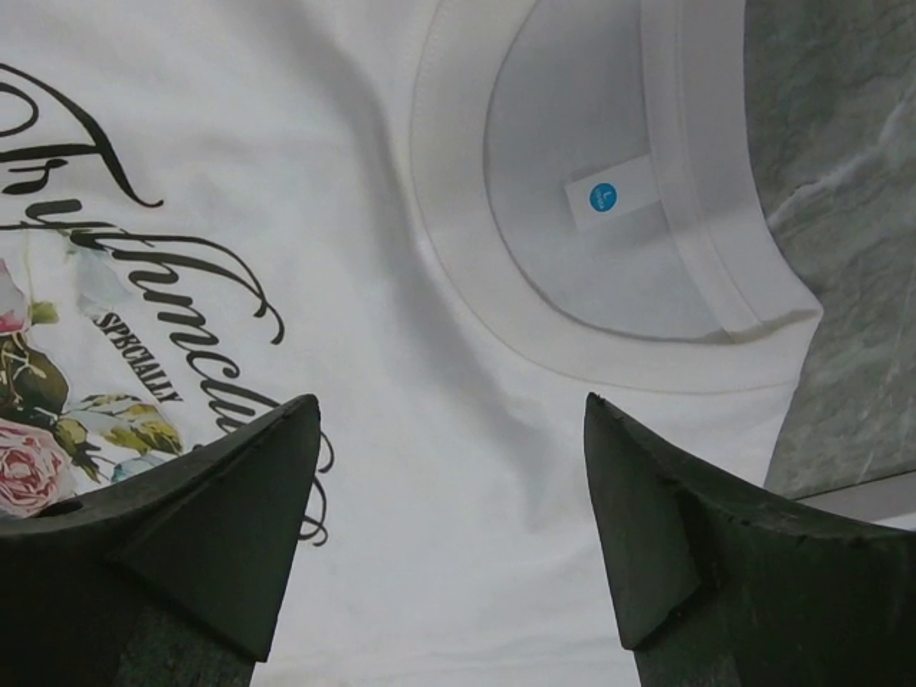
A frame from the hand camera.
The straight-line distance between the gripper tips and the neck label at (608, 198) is 8.6 cm.
